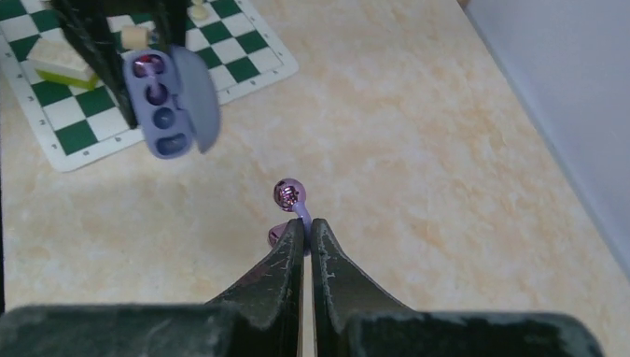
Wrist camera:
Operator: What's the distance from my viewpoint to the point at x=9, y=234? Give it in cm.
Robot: 41.3 centimetres
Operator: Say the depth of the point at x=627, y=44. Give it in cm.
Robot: 49.7 centimetres
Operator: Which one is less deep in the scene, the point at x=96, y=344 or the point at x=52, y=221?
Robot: The point at x=96, y=344
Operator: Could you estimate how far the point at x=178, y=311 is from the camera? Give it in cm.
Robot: 3.4 centimetres
